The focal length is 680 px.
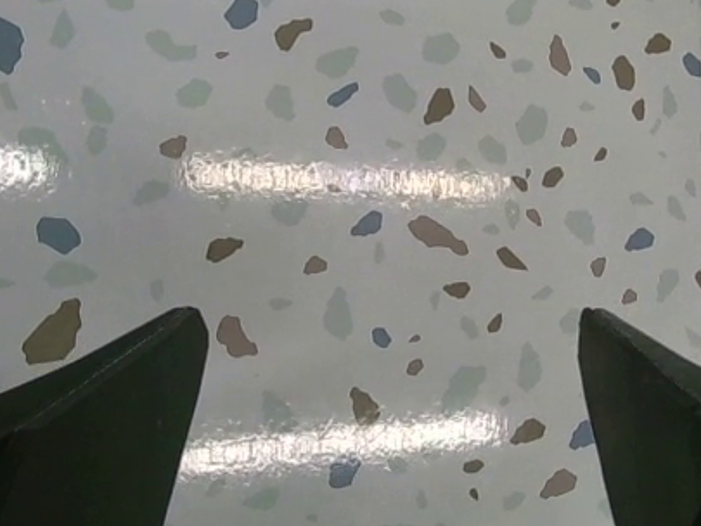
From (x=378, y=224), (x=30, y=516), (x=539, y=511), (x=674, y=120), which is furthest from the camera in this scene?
(x=674, y=120)

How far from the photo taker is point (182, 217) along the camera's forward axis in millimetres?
273

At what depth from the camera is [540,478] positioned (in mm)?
317

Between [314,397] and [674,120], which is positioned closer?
[314,397]

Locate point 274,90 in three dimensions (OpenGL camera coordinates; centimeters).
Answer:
(-3.2, 7.2, -28.4)

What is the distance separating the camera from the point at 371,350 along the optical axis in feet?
0.965

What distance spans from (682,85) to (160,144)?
272mm

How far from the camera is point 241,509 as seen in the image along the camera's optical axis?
10.96 inches

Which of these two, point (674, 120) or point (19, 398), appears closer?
point (19, 398)

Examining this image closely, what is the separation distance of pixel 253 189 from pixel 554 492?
198 millimetres

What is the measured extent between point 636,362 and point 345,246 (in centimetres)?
19.2

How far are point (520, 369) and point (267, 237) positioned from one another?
0.132 meters

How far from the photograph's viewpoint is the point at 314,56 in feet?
0.947

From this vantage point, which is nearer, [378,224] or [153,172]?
[153,172]

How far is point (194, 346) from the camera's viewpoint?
0.478 ft

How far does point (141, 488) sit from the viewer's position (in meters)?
0.120

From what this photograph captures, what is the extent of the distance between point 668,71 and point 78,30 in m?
0.289

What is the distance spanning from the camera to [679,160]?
0.345 meters

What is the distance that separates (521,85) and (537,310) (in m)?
0.109

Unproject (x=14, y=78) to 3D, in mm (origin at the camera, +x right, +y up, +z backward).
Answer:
(-123, 68, -257)

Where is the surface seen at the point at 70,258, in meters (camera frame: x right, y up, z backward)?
(-0.103, 0.002, -0.262)

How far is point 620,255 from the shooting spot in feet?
1.090

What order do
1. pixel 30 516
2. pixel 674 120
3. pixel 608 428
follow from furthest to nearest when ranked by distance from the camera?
pixel 674 120
pixel 608 428
pixel 30 516
